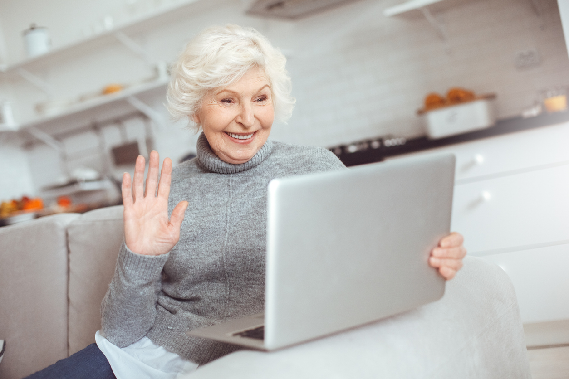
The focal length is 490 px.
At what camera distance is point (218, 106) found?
1265 millimetres

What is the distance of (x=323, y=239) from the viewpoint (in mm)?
668

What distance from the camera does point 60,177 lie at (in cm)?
364

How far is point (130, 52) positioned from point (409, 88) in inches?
81.8

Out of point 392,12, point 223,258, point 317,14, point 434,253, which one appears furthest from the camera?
point 317,14

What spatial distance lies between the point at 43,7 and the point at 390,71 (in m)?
2.80

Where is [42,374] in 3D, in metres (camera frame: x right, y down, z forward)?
(-0.56, 0.43, 1.14)

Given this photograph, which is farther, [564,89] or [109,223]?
[564,89]

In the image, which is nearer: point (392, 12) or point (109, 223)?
point (109, 223)

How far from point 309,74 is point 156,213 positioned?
217 centimetres

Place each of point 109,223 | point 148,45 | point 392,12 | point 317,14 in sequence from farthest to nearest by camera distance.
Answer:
point 148,45, point 317,14, point 392,12, point 109,223

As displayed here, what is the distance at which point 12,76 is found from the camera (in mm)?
3980

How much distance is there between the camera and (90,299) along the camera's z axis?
5.00ft

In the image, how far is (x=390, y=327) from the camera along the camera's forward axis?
32.0 inches

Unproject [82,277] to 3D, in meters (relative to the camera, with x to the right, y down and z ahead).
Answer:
(-0.64, 0.28, 1.56)

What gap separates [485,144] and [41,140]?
340 cm

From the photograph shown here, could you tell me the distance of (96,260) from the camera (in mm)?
1541

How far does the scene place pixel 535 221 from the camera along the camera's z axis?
2.02 m

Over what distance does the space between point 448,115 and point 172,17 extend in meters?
2.00

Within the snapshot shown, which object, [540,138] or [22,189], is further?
[22,189]

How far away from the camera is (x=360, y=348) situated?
752mm

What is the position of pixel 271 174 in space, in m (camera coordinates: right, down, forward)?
(-0.03, -0.04, 1.29)

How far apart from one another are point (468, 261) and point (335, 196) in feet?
2.01
